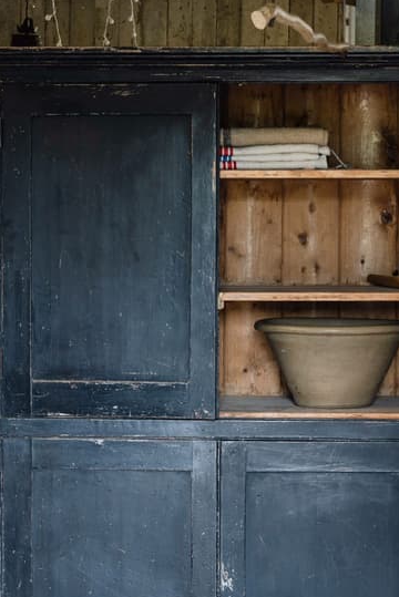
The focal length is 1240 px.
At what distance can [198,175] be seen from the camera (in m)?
3.60

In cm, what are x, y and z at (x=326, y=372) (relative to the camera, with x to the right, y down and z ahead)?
(37, 22, 365)

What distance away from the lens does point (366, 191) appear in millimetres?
4091

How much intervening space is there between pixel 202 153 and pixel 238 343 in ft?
2.54

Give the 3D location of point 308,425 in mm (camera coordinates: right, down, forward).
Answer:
(319, 372, 3610)

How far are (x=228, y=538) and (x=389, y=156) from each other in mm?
1376

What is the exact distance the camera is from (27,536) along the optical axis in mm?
3636

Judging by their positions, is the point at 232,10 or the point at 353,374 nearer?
the point at 353,374

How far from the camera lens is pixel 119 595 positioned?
3.62m

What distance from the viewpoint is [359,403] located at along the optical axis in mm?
3693

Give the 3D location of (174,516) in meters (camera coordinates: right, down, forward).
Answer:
(-0.07, 0.64, 3.61)

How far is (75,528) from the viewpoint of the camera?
11.9 feet

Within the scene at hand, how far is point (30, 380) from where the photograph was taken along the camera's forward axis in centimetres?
365

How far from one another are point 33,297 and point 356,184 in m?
1.15

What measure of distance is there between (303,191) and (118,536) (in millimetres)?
1300

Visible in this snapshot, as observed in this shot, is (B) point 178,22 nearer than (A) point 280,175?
No

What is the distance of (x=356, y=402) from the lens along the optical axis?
3688mm

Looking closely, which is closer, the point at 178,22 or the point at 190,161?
the point at 190,161

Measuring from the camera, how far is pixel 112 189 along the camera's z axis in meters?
3.64

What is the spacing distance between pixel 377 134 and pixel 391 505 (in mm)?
1246

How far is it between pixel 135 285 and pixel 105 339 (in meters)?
0.18
